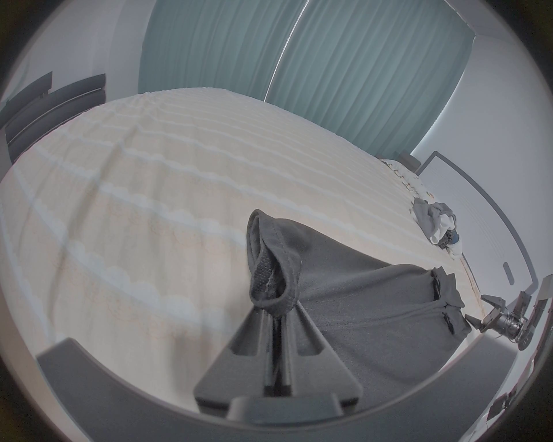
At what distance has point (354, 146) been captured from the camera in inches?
39.44

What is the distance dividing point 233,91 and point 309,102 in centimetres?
75.3

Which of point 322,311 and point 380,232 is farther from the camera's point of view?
point 380,232

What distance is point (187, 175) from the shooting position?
0.167 meters

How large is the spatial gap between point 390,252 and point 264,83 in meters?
1.613

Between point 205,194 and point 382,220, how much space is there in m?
0.355

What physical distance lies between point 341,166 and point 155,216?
0.480 meters

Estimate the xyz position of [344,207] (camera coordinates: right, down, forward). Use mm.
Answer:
(128, -26, 262)

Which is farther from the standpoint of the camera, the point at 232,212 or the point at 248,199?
the point at 248,199

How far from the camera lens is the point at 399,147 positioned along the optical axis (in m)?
1.319

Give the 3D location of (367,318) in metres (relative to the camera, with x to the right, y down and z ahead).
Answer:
(0.099, 0.105, 0.128)

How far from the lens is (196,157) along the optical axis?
0.643 feet

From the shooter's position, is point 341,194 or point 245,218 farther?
point 341,194

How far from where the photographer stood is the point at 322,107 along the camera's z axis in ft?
3.862

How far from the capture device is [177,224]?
12.6 centimetres

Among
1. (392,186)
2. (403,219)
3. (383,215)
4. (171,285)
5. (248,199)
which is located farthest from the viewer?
(392,186)

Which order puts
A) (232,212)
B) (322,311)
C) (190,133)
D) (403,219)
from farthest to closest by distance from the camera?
(403,219) > (190,133) > (232,212) > (322,311)

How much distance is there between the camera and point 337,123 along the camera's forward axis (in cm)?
125.6

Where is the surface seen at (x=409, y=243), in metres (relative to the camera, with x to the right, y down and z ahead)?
(0.337, 0.056, 0.293)

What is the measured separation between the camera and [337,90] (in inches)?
40.64

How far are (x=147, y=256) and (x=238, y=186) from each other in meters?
0.133

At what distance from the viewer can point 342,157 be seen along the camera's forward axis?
529mm
